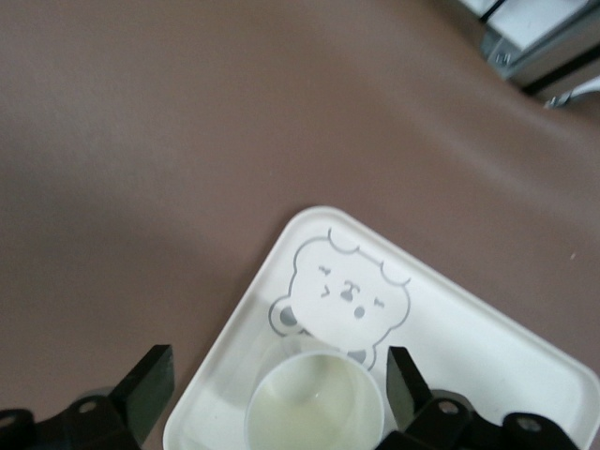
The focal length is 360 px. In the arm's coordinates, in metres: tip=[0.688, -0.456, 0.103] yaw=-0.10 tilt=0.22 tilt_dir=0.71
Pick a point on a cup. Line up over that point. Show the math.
Cup: at (313, 401)
Going straight down, the gripper lands at: (267, 322)
Offset right in the picture ≈ 0.033 m
Offset up in the picture ≈ -0.060 m
Picture right, in the arm's axes = (cos(yaw), sin(yaw)) = (cos(-0.10), sin(-0.10)) = (0.995, -0.100)
Picture up, in the arm's axes = (-sin(yaw), cos(yaw)) = (0.100, 0.995)
Move = offset right · picture right + offset up · picture up = 0.033 · (0.995, -0.100) + (-0.060) · (0.100, 0.995) = (0.027, -0.063) m
Goal = tip + move = (0.688, -0.456) + (0.027, -0.063) = (0.715, -0.519) m
Length of the move = √(0.027² + (-0.063)²) = 0.069 m
Already lined up (within 0.02 m)? 0.069 ≥ 0.02, so no
